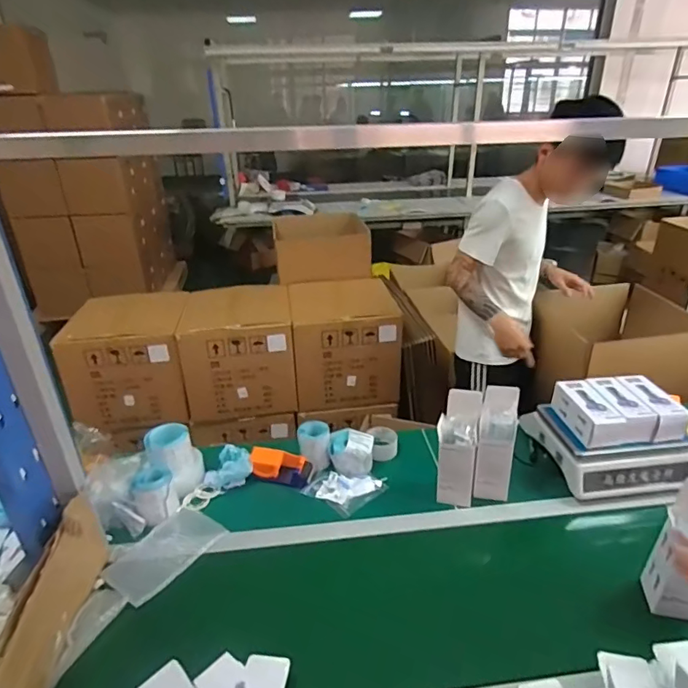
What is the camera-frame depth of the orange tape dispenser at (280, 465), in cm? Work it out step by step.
Edges: (249, 458), (312, 475)
Physical size parallel to the image plane ~ 15.6 cm
Apparent size = sqrt((312 - 249)**2 + (475 - 458)**2) = 65 px
Focal length ~ 490 px
Distance from the camera = focal length * physical size / apparent size = 490 * 15.6 / 65 = 117.6 cm
